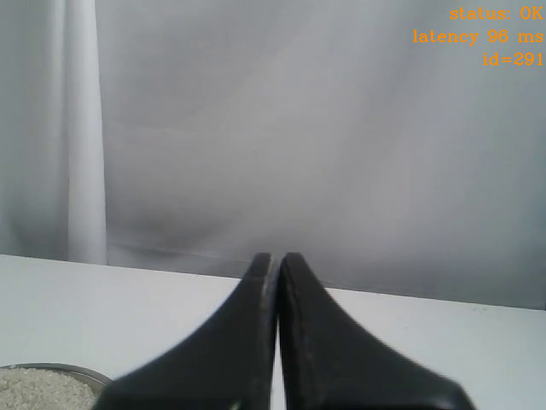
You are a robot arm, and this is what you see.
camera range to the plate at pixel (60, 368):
0.410 m.
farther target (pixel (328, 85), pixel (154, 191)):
Pixel (154, 191).
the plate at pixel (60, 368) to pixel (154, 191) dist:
0.420 m.
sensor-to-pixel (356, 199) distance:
0.732 m.
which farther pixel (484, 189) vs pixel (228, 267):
Pixel (228, 267).
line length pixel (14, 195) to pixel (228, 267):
0.437 m.
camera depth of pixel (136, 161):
0.780 m.
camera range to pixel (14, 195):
0.822 m.
